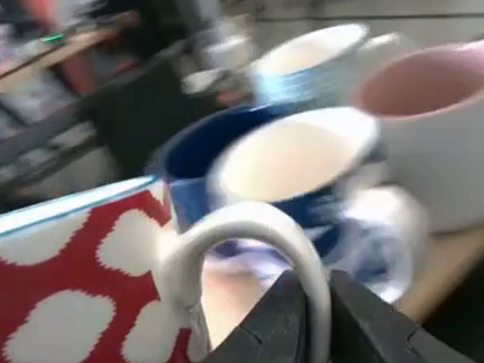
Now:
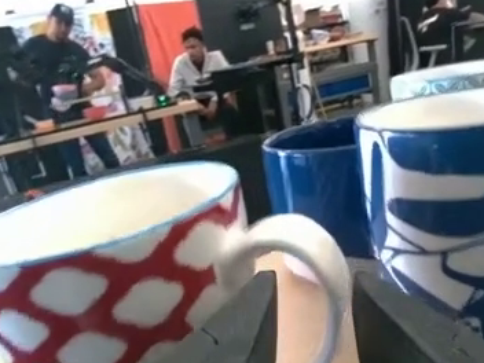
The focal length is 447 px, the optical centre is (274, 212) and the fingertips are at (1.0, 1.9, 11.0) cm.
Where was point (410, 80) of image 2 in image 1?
[273, 71]
